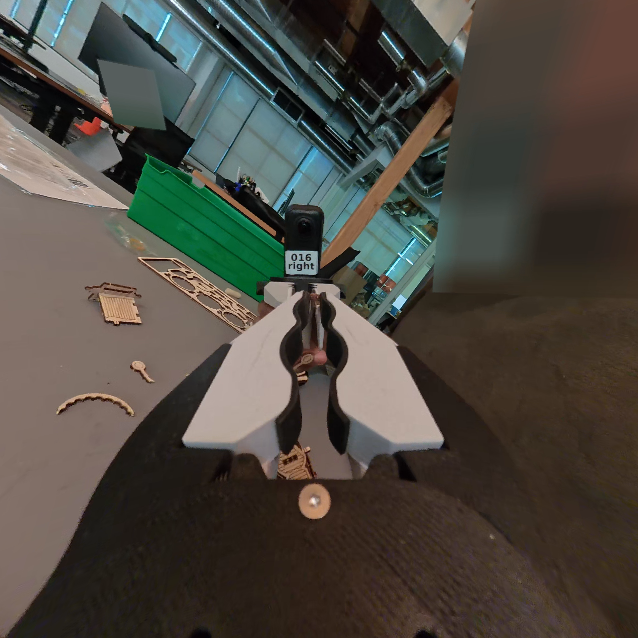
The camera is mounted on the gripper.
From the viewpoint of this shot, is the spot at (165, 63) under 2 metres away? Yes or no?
No.
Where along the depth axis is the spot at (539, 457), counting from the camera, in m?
0.184 metres.
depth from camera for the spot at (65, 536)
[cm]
10.5 centimetres from the camera.
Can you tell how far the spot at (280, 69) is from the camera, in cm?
Around 434.2 centimetres.
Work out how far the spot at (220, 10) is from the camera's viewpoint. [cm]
It's 398.2 centimetres away.
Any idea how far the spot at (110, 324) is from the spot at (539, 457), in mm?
Close to 333 millimetres.
